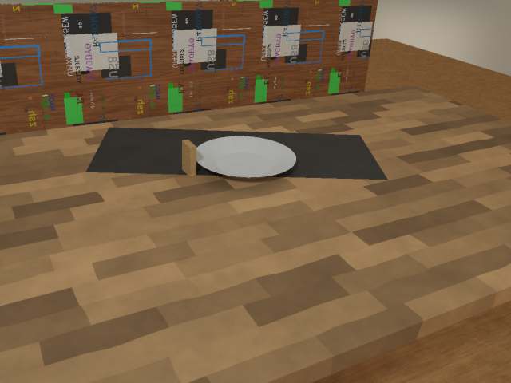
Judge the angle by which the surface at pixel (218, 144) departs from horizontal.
approx. 26 degrees
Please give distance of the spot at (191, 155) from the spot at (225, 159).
approx. 94 millimetres
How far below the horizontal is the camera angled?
approx. 27 degrees
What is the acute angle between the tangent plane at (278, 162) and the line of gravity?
approx. 66 degrees
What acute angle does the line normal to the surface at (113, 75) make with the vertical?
approx. 90 degrees
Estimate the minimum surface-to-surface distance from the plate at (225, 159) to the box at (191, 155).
approx. 6 millimetres
